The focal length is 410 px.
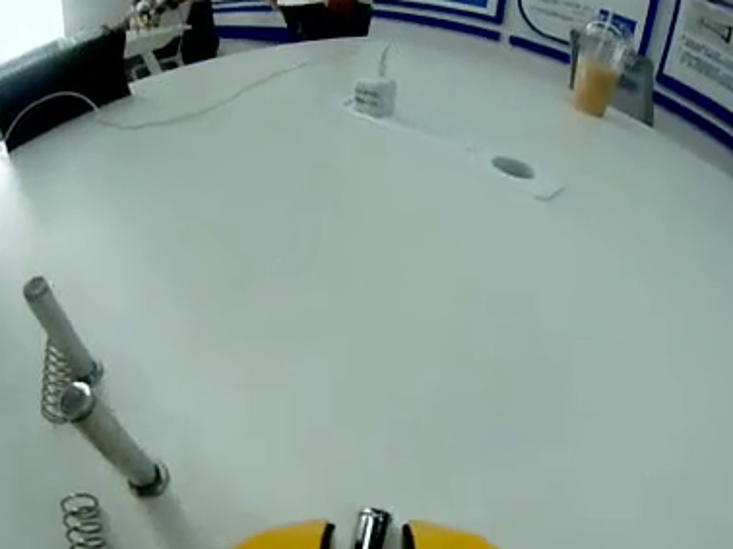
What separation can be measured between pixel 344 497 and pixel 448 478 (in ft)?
0.130

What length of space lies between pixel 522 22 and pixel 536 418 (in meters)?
2.249

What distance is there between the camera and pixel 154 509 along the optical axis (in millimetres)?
116

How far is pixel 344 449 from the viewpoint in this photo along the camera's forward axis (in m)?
0.143

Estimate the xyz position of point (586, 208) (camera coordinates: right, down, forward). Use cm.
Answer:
(18.6, -6.1, 31.0)

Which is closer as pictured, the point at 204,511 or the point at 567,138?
the point at 204,511

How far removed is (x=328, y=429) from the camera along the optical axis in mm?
149

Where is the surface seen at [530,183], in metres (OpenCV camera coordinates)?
(0.141, -0.082, 0.330)

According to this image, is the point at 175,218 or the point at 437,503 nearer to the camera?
the point at 437,503

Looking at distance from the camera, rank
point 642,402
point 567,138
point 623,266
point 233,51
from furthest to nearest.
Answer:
point 233,51 → point 567,138 → point 623,266 → point 642,402

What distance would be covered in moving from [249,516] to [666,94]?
2.116m

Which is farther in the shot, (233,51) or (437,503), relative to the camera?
(233,51)

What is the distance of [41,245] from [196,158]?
0.507 ft

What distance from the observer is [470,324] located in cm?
19.7

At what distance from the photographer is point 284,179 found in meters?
0.301

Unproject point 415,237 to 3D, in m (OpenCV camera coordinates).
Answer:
(0.030, -0.023, 0.251)

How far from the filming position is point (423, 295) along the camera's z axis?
0.691ft

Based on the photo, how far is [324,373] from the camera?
17.0cm

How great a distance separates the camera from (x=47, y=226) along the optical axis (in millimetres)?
258

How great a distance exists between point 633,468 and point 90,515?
227 mm

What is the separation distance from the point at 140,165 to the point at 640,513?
43.3 centimetres

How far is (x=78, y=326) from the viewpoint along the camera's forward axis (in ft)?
0.593

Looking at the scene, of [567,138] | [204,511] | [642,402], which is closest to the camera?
[204,511]
